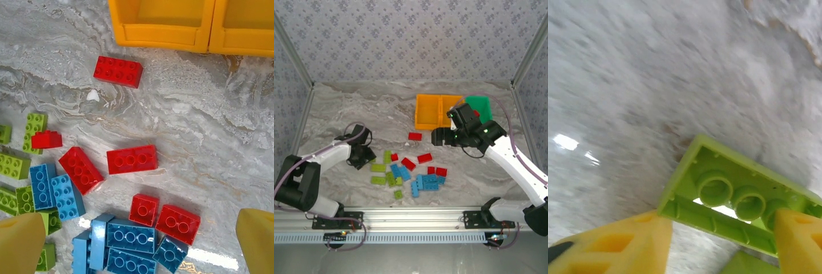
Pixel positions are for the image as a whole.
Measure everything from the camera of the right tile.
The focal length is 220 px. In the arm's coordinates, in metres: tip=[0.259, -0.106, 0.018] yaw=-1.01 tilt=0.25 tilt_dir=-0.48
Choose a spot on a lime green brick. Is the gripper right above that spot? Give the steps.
Lime green brick: at (728, 188)
Spot straight below the gripper: (722, 221)
Gap right in the image ≈ 0.001 m
Gap up in the image ≈ 0.017 m
Image right, in the arm's axes = (cos(yaw), sin(yaw)) = (cos(-1.01), sin(-1.01)) = (0.532, -0.847)
Image up, in the arm's axes = (-sin(yaw), cos(yaw)) = (0.847, 0.532)
Move = gap right × image right + gap up × image up = 0.001 × (0.532, -0.847) + 0.017 × (0.847, 0.532) = (0.015, 0.008) m
Target = tip + move = (0.259, -0.106) + (0.015, 0.008) = (0.274, -0.098) m
Length of the move = √(0.015² + 0.008²) = 0.017 m
Lined up (within 0.02 m)? 0.017 < 0.02, so yes
